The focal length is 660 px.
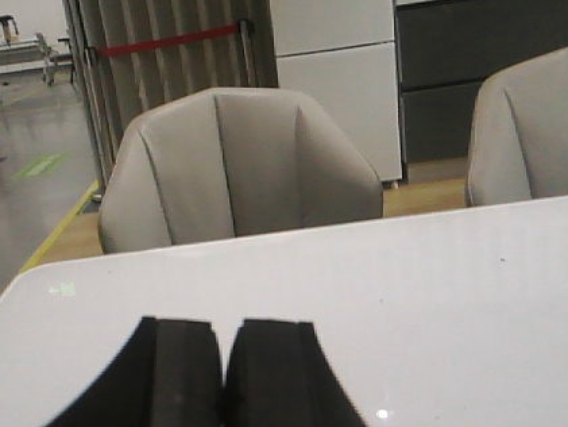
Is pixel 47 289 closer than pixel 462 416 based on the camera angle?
No

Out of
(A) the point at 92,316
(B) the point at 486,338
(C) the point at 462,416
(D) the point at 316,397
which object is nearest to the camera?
(D) the point at 316,397

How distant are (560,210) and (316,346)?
0.877 metres

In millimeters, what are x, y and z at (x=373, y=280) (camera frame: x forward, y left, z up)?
(767, -101, -76)

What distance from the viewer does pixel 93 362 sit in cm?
65.8

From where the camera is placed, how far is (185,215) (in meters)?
1.193

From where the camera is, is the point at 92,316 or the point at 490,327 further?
the point at 92,316

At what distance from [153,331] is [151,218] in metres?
1.060

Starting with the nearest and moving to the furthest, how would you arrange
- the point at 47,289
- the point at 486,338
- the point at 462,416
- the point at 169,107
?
the point at 462,416 → the point at 486,338 → the point at 47,289 → the point at 169,107

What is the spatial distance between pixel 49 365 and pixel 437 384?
38.0 cm

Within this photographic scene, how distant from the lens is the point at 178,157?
118.9 cm

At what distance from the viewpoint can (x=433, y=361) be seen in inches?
23.62

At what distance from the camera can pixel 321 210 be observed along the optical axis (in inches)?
46.25

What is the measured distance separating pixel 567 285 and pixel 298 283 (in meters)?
0.281

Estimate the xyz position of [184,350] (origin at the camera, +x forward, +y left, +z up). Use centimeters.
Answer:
(10.4, 1.6, -2.2)

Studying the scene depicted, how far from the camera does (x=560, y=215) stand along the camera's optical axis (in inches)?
35.15

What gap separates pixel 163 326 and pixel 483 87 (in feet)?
3.695

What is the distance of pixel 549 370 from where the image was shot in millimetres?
570

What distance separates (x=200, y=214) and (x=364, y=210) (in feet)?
0.978

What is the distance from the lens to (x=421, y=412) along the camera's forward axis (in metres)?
0.533

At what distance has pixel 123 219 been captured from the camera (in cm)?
109.2

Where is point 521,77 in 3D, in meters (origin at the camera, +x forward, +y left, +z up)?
(1.137, -0.389, 0.223)

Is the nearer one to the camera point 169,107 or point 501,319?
point 501,319
